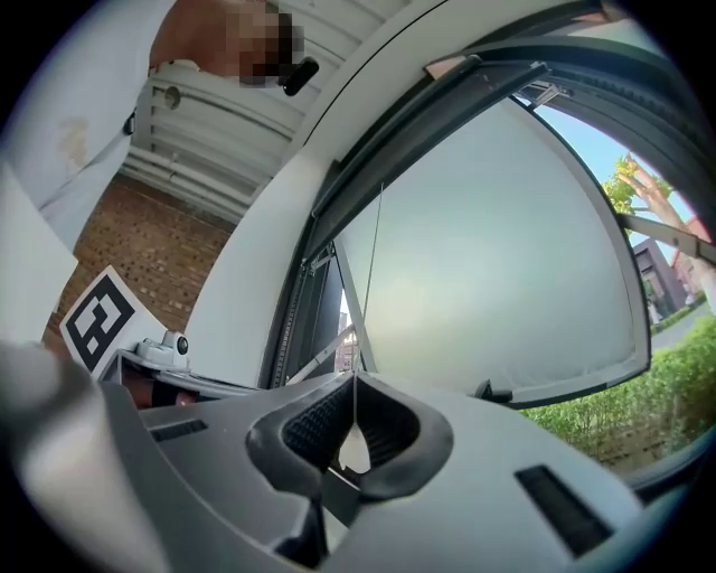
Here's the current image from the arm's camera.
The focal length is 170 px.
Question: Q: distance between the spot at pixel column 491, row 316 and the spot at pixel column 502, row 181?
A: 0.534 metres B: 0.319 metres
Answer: B

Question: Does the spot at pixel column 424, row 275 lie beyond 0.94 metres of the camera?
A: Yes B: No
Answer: B

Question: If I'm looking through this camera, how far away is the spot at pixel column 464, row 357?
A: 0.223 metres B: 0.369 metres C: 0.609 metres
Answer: B

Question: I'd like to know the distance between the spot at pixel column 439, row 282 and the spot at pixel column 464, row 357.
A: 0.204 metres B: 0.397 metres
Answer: A

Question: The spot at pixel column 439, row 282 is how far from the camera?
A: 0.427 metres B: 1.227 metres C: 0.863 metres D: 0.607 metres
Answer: A

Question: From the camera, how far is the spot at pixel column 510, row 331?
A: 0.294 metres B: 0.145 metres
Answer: A

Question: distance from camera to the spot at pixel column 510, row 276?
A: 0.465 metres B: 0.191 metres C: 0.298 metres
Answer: C

